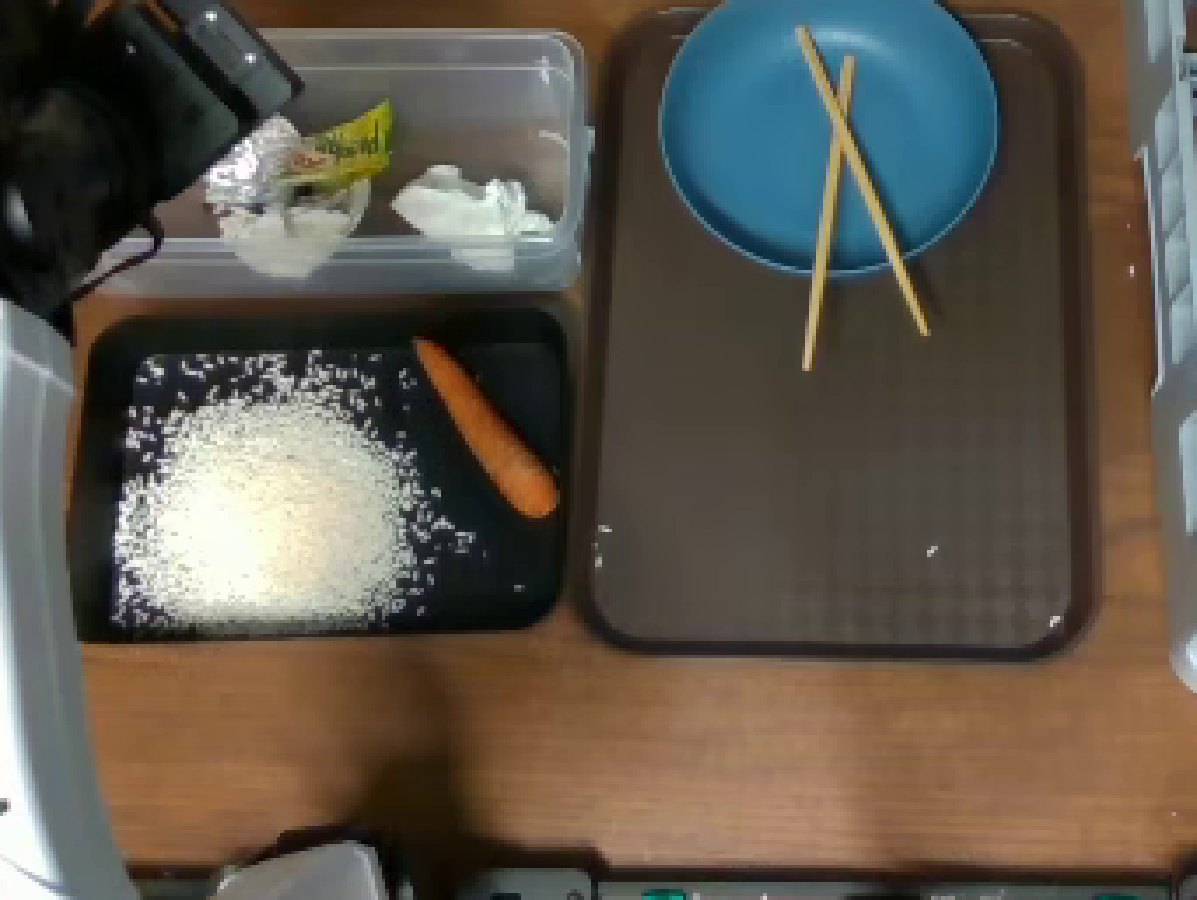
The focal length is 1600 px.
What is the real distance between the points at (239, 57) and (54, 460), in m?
0.218
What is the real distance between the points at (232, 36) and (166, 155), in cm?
5.3
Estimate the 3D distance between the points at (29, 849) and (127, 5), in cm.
32.8
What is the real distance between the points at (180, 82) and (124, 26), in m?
0.028
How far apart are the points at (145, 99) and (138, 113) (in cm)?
1.3
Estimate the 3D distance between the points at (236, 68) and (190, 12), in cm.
2.8
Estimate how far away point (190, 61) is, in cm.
60.5
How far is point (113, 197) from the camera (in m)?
0.568
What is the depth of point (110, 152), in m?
0.561
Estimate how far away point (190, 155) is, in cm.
61.6
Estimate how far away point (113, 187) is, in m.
0.565
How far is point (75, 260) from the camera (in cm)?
62.8
